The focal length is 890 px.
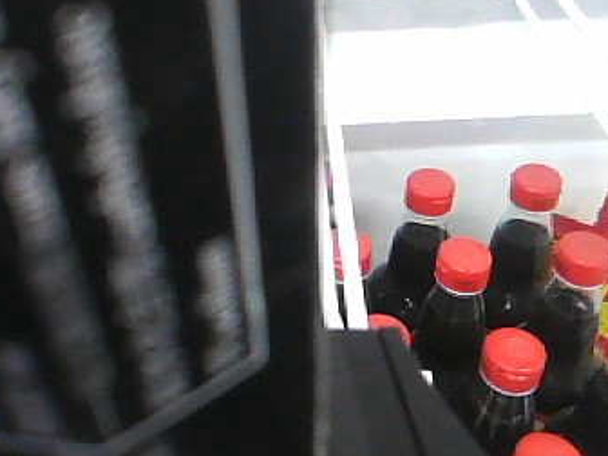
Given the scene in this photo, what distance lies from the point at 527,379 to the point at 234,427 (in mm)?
443

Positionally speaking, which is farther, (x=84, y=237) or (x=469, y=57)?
(x=469, y=57)

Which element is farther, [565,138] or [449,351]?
[565,138]

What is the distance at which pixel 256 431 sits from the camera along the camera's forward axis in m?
0.06

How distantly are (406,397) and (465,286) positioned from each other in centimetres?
46.4

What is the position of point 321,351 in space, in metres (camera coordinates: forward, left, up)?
(0.065, -0.001, -0.009)

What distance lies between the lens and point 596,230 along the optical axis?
0.69 meters

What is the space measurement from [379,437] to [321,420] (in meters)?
0.01

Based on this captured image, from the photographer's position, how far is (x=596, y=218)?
27.66 inches

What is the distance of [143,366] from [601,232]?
0.67m

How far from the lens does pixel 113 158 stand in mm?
48

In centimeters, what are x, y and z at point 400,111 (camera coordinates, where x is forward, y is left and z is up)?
(60.6, -6.5, 7.9)

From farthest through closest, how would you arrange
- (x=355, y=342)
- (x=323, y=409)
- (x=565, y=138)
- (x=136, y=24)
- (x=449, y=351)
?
(x=565, y=138)
(x=449, y=351)
(x=355, y=342)
(x=323, y=409)
(x=136, y=24)

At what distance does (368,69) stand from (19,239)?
572 millimetres

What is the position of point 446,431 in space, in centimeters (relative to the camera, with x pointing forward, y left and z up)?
(8.5, -1.3, -1.8)

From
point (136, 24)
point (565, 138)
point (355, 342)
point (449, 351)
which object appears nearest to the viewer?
point (136, 24)

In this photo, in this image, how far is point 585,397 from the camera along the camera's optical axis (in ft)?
1.75

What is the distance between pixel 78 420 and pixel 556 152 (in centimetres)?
64.9

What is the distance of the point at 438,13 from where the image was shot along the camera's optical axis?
586mm

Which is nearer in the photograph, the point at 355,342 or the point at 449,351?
the point at 355,342

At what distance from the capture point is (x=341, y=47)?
0.59 metres

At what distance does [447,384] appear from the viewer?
0.56 metres

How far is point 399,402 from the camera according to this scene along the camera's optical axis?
0.09m
